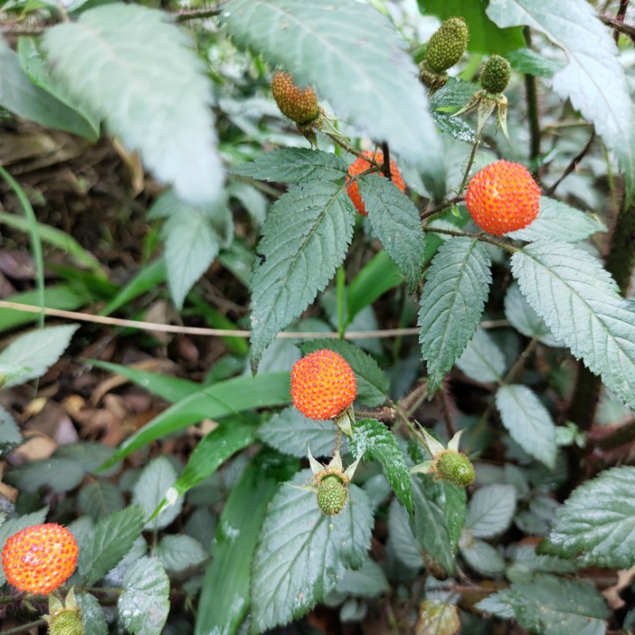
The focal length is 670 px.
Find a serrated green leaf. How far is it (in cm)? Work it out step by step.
Location: (298, 257)
Edges: (254, 368), (330, 184)
Size in the image = sqrt((330 - 254)**2 + (368 - 184)**2) = 199 px
True size ~ 5.3 cm
Distance = focal length * true size / size in the image = 670 * 5.3 / 199 = 17.8 cm
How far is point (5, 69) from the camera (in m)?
0.215
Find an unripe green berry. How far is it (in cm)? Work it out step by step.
Location: (447, 44)
Edges: (432, 71), (462, 18)
Size in the image = sqrt((462 - 432)**2 + (71 - 18)**2) = 61 px
True size ~ 1.5 cm
Distance = focal length * true size / size in the image = 670 * 1.5 / 61 = 16.5 cm
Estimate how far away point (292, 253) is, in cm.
18.0
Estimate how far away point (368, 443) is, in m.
0.190
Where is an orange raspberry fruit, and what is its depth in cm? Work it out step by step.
Location: (502, 198)
Edges: (467, 209), (537, 186)
Size in the image = sqrt((537 - 467)**2 + (209 - 186)**2) = 74 px
True size ~ 1.9 cm
Distance = focal length * true size / size in the image = 670 * 1.9 / 74 = 17.2 cm
